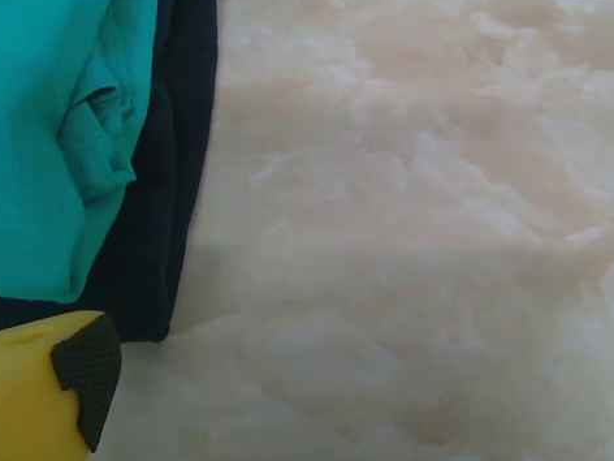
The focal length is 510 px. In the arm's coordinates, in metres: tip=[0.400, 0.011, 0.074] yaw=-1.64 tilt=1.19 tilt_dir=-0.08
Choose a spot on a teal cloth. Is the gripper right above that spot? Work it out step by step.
Teal cloth: at (44, 34)
Spot straight below the gripper: (362, 430)
Error right in the picture ≈ -0.086 m
Error up in the picture ≈ 0.074 m
Picture right, in the arm's axes = (cos(yaw), sin(yaw)) = (cos(-1.64), sin(-1.64)) = (-0.069, -0.998)
Picture up, in the arm's axes = (-sin(yaw), cos(yaw)) = (0.998, -0.069)
Move = error right × picture right + error up × picture up = -0.086 × (-0.069, -0.998) + 0.074 × (0.998, -0.069) = (0.080, 0.081) m
Goal = tip + move = (0.400, 0.011) + (0.080, 0.081) = (0.480, 0.092) m
Length of the move = √(0.080² + 0.081²) = 0.114 m
Lined up (within 0.02 m)? 0.114 ≥ 0.02, so no
